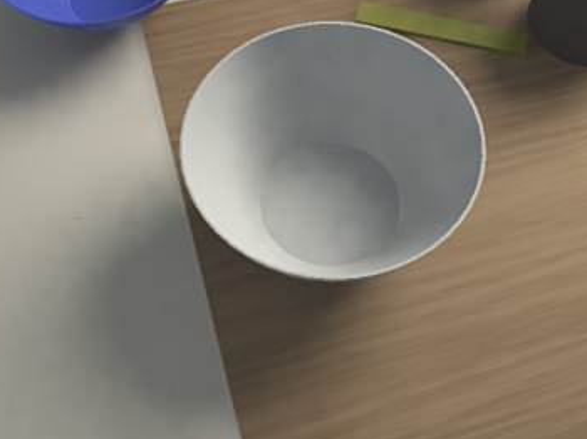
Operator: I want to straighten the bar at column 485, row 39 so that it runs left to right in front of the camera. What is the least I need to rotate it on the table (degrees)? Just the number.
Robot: 15
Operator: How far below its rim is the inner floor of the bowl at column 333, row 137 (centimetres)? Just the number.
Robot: 8
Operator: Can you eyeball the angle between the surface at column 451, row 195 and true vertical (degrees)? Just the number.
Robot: 25
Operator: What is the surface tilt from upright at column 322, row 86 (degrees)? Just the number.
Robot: 28
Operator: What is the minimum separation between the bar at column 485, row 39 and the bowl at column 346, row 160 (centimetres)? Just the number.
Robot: 10
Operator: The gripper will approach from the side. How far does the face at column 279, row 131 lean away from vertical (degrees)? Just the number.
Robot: 31
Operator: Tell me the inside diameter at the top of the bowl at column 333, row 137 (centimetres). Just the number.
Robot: 17
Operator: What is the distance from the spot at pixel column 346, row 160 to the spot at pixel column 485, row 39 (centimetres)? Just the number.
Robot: 15
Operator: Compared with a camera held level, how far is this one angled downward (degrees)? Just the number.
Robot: 63
